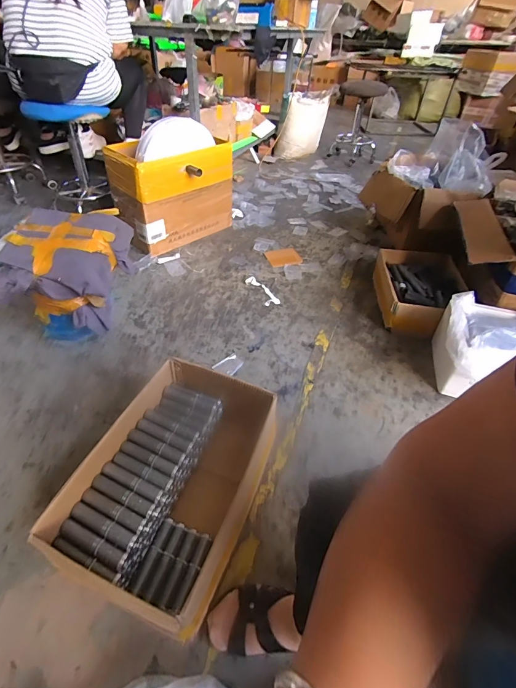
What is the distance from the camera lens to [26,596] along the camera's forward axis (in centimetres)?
64.3

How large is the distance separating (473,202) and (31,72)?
5.419 feet

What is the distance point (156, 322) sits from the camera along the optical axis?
110.3 centimetres

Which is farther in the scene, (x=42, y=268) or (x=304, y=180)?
(x=304, y=180)

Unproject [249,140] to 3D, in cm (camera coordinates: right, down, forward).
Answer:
(-5.5, -133.6, 206.1)

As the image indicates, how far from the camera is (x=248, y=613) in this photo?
0.61 metres

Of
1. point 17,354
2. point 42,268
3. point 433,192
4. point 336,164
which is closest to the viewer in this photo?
point 42,268

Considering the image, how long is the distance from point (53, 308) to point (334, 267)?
1.03m

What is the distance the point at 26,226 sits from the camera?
883 mm

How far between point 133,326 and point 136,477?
1.750ft

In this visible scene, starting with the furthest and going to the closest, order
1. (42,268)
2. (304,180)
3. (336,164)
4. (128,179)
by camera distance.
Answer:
(336,164)
(304,180)
(128,179)
(42,268)

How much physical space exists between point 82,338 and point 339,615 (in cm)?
101.3

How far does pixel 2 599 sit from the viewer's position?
637 mm

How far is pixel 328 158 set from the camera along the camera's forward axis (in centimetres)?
242.3

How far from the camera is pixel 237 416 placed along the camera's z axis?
847 mm

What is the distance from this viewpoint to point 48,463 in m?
0.80

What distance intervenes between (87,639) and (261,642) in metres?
0.28

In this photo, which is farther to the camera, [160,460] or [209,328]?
[209,328]

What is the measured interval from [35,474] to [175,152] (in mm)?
1129

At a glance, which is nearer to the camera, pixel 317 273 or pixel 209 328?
pixel 209 328

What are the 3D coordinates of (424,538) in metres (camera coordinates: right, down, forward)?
(0.107, 0.122, 0.248)

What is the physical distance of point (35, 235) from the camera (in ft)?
2.83

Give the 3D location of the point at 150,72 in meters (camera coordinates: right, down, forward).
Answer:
(-0.673, -1.706, 1.892)
